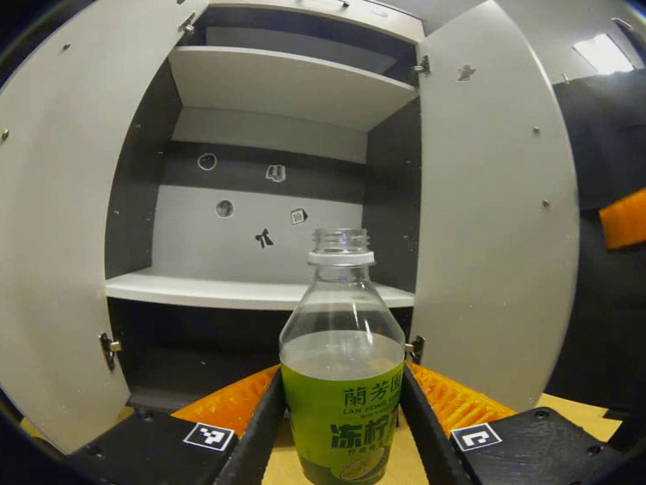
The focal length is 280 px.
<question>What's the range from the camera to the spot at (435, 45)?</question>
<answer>Roughly 13.9 in.</answer>
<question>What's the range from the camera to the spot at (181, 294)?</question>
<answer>Roughly 11.6 in.</answer>
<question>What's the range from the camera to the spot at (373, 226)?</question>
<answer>Roughly 22.7 in.</answer>
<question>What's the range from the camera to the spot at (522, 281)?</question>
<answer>Roughly 8.8 in.</answer>
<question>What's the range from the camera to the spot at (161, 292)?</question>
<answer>Roughly 11.4 in.</answer>
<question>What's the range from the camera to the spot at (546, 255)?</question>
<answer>Roughly 7.8 in.</answer>
